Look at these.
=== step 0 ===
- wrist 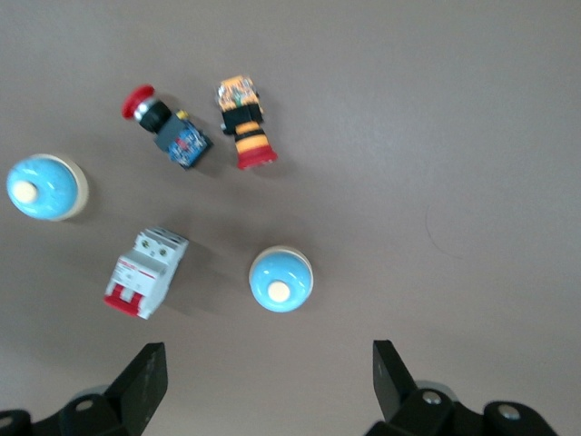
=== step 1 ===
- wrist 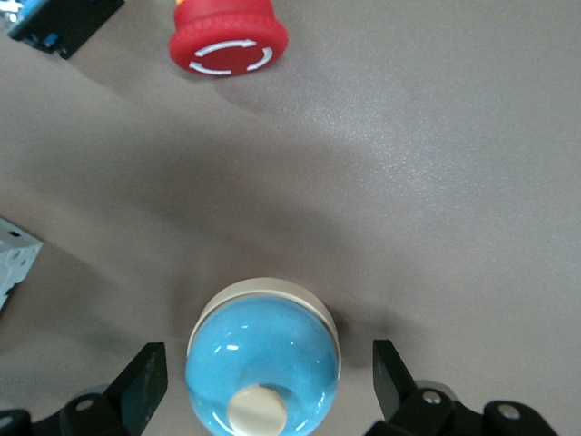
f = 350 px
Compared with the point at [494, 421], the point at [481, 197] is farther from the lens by 4.8 centimeters.
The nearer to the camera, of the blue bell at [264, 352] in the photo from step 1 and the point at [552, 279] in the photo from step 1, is the blue bell at [264, 352] in the photo from step 1.
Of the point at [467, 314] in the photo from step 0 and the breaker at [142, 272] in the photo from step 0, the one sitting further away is the point at [467, 314] in the photo from step 0.
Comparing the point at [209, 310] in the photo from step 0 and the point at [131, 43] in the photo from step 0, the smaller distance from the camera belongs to the point at [131, 43] in the photo from step 0.
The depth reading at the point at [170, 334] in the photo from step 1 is 15.2 centimeters.
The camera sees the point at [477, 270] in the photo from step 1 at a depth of 14.6 centimeters.
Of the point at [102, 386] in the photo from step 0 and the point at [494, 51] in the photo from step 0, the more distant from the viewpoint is the point at [102, 386] in the photo from step 0.
